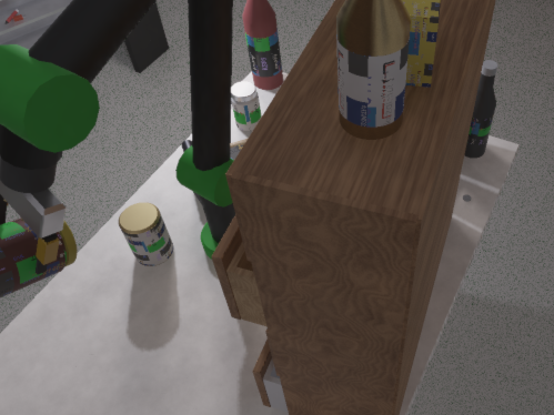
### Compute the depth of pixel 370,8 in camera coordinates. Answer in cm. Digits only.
41.6

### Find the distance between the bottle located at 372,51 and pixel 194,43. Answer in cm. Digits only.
47.4

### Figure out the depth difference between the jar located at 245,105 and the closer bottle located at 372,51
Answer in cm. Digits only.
88.0

